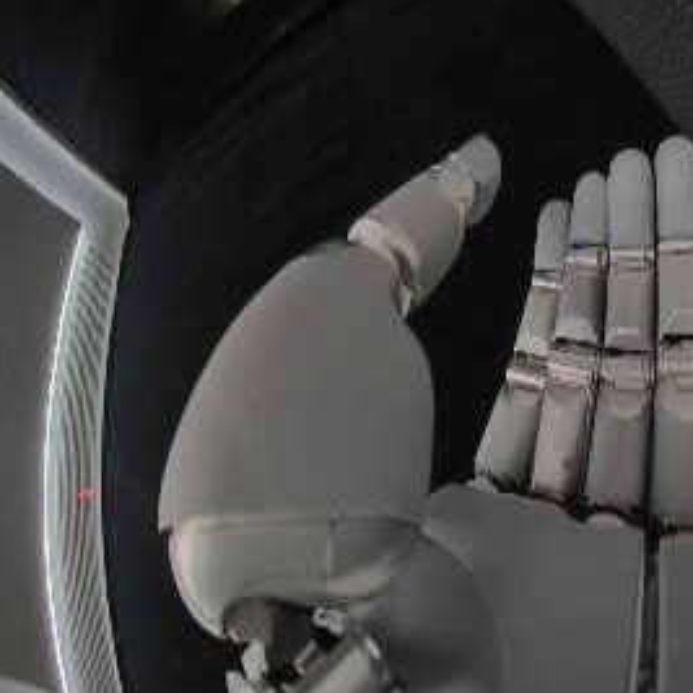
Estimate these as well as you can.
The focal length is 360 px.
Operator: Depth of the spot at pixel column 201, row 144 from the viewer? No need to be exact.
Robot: Close to 1436 mm.
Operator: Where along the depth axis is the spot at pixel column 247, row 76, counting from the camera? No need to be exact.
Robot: It's about 1446 mm away.
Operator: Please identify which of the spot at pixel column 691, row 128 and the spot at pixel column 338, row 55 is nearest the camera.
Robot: That's the spot at pixel column 691, row 128.
